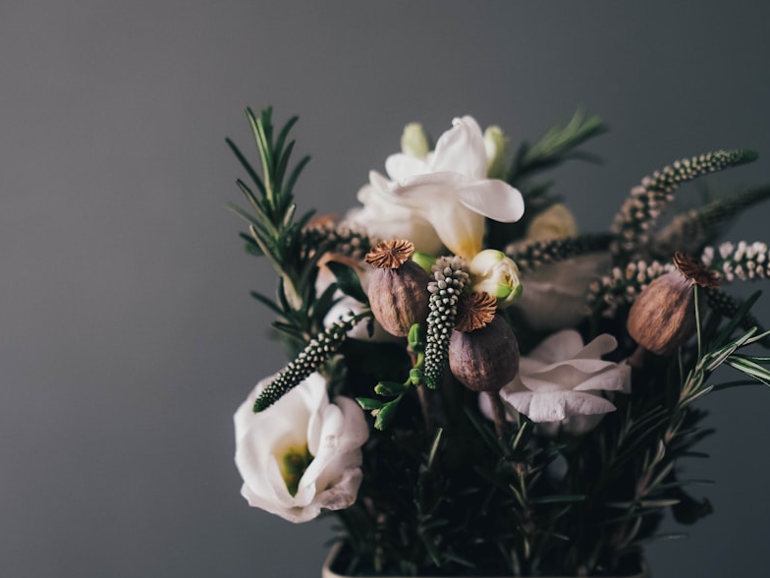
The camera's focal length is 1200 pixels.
how wide would u say the poppy seed pod located at (669, 307) is
Reply in plain English.
My estimate is 2.4 cm.
distance from camera to the poppy seed pod located at (669, 307)? Reply in plain English.
The depth is 44.7 cm.
Along its longest axis, how long is the poppy seed pod located at (669, 307)? Reply in plain English.
3.8 cm or so.
In the real world, how long is the white flower located at (439, 196)? Reply in plain English.
Roughly 6.6 cm.
